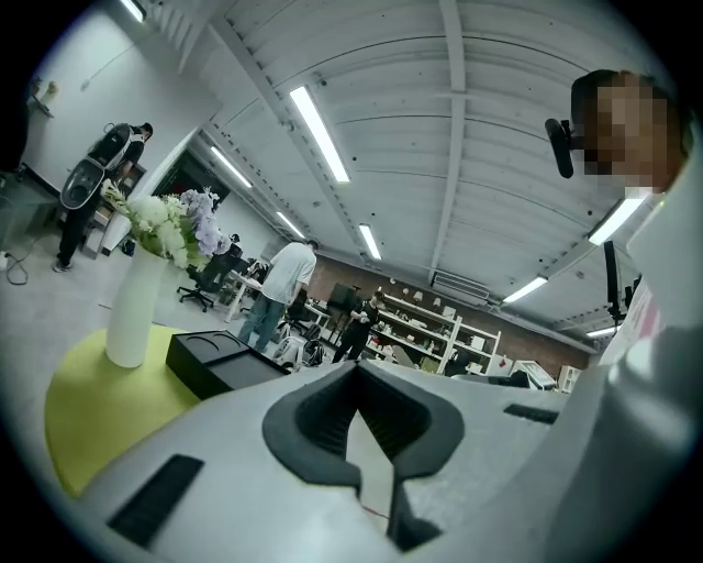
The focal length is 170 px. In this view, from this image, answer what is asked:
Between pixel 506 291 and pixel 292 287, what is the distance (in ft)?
15.111

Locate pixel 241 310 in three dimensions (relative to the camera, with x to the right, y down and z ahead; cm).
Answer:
(-254.9, 71.2, 331.3)

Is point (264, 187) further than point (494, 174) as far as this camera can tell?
Yes

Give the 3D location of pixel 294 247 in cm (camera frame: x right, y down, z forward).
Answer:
(-77.1, -41.2, 209.3)

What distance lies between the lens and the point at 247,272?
2.613 m

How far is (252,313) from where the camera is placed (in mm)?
1896

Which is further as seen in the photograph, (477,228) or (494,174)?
(477,228)

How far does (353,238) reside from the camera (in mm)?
4304

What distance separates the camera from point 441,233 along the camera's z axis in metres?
2.487

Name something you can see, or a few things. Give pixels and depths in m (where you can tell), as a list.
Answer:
- vase [130, 308]
- container [219, 356]: 0.310 m

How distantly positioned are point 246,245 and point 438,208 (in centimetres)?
507.6

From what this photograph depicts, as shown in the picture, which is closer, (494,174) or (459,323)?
(494,174)

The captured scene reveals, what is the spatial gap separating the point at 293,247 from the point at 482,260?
337.4 cm

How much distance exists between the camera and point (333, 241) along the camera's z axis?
522.7 centimetres

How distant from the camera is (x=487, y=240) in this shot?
228.9cm

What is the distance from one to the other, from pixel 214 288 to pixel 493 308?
6060 millimetres

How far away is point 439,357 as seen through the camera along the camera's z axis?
10.888ft

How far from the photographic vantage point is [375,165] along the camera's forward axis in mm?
2112
